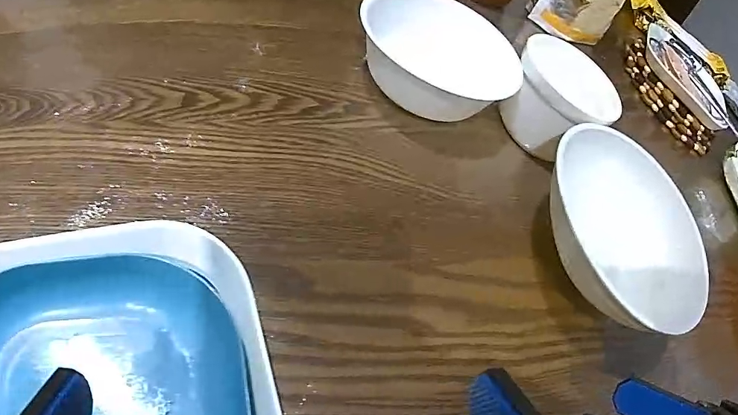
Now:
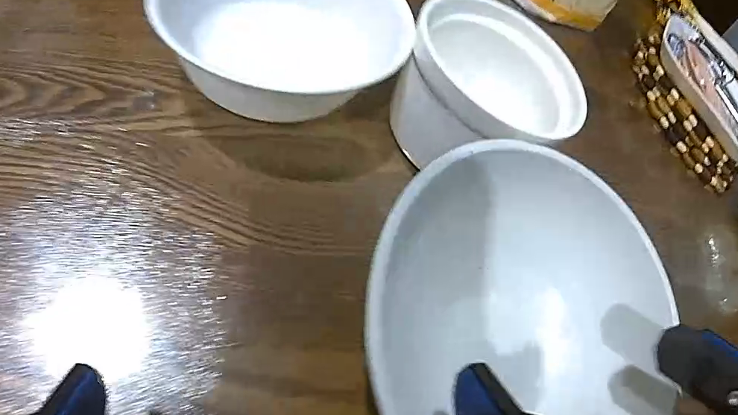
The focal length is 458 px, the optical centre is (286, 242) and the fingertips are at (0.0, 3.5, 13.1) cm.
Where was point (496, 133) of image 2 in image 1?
[582, 120]
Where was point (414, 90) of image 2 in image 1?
[525, 96]
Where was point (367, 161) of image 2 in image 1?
[494, 145]
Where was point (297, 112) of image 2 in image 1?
[464, 113]
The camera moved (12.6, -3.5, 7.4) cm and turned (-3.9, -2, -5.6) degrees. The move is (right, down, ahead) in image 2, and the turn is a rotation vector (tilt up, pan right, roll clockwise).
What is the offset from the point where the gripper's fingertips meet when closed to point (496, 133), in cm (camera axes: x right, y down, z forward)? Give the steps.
In image 1: (582, 120)
Lens distortion: too large to triangulate
Depth by eye ≈ 15.6 cm
Right of the camera ≈ 7.9 cm
Down from the camera ≈ -4.1 cm
Offset = (right, down, depth) - fingertips = (7.9, -4.1, 15.6) - (0.0, 3.5, 13.1) = (7.9, -7.6, 2.5) cm
Between the fingers? no
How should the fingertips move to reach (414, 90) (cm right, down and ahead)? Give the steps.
In image 1: (525, 96)
Lens distortion: too large to triangulate
Depth by eye ≈ 17.9 cm
Right of the camera ≈ 5.3 cm
Down from the camera ≈ -6.4 cm
Offset = (right, down, depth) - fingertips = (5.3, -6.4, 17.9) - (0.0, 3.5, 13.1) = (5.3, -9.9, 4.8) cm
Between the fingers? no
